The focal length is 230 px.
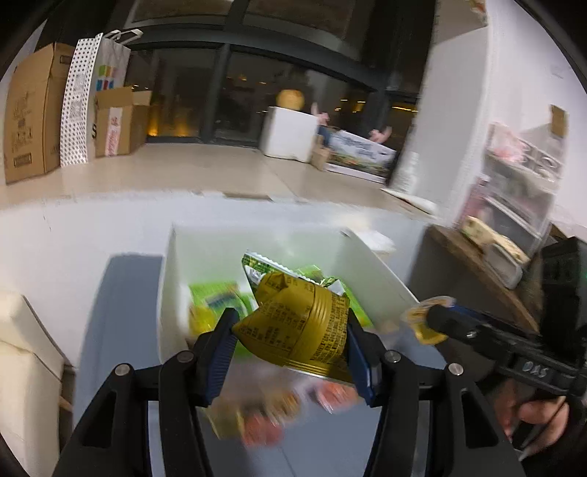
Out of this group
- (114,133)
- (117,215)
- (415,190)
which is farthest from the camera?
(415,190)

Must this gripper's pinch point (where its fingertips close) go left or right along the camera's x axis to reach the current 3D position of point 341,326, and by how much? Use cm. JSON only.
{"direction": "right", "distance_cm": 2.4}

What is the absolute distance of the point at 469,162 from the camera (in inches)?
20.68

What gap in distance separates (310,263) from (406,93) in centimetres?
91.5

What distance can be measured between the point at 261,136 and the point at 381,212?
1.976 feet

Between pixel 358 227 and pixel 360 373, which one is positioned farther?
pixel 358 227

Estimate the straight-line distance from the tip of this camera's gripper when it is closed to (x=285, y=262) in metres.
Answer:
0.25

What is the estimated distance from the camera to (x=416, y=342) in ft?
1.14

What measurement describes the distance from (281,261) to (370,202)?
1.044 feet

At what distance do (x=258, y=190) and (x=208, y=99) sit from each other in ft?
1.87

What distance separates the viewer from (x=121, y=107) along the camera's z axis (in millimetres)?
400

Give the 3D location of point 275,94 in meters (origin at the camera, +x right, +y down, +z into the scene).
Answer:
(-0.055, -0.644, 0.743)

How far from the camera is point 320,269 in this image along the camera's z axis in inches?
16.27

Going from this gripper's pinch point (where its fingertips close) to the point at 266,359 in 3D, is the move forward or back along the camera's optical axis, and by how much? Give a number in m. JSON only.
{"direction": "back", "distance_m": 0.032}

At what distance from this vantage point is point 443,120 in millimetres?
560

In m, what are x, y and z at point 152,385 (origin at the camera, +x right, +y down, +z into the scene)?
(-0.051, 0.049, 0.062)

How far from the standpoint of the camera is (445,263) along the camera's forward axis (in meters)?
0.74

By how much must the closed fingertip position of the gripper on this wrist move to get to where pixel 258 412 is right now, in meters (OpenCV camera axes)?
(-0.030, 0.125, 0.055)

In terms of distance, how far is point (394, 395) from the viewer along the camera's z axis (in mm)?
56

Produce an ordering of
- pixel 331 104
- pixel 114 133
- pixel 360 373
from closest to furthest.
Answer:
pixel 360 373
pixel 114 133
pixel 331 104

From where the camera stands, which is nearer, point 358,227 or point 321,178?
point 358,227

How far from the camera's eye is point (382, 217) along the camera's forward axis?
534 millimetres

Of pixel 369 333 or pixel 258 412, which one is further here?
pixel 258 412

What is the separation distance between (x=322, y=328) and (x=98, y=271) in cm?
48.6

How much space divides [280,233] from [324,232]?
78 millimetres

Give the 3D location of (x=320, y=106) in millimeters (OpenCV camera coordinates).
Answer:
(133, -639, 822)

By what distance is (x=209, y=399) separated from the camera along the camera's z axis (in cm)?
6.3
